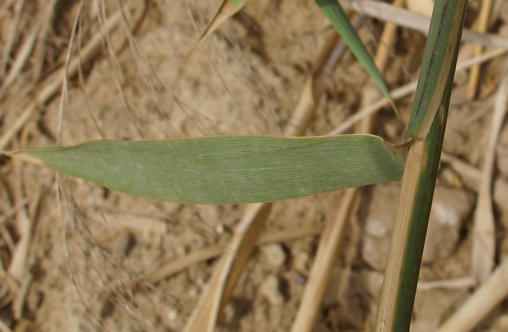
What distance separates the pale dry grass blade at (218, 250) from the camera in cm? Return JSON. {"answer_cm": 15.3}
